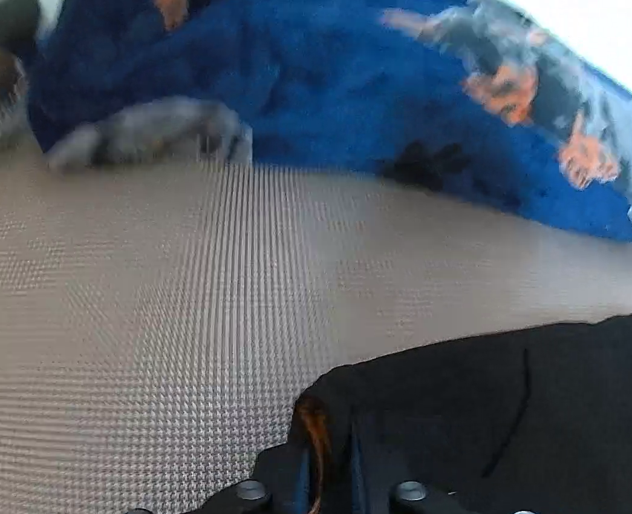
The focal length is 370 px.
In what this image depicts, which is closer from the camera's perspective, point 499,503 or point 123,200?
point 499,503

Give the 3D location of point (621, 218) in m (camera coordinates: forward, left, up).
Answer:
(0.302, -0.321, 0.059)

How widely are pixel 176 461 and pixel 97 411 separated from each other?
3.9 cm

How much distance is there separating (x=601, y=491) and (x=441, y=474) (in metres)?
0.10

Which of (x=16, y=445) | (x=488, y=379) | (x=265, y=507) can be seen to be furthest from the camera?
(x=488, y=379)

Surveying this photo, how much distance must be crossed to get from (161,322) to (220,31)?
0.587 ft

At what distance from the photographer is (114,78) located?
19.3 cm

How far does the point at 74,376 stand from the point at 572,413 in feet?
0.77

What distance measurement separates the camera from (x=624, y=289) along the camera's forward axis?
27.0 centimetres

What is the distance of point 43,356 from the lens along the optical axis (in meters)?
0.13

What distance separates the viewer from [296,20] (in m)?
0.21

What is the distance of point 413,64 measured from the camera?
222mm

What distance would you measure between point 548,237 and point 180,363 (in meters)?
0.30

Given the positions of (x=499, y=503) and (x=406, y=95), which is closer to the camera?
(x=499, y=503)

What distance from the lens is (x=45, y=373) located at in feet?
0.41

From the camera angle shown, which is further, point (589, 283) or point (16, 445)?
point (589, 283)

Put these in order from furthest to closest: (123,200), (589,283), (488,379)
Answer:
1. (589,283)
2. (123,200)
3. (488,379)

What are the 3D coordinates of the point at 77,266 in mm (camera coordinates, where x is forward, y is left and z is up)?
(166, 123, 1)

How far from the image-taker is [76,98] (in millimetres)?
192

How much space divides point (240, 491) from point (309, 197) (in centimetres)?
18.7

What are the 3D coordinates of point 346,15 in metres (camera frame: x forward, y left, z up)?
(0.217, -0.019, 0.167)

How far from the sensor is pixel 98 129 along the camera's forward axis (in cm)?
20.0

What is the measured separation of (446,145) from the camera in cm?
24.7
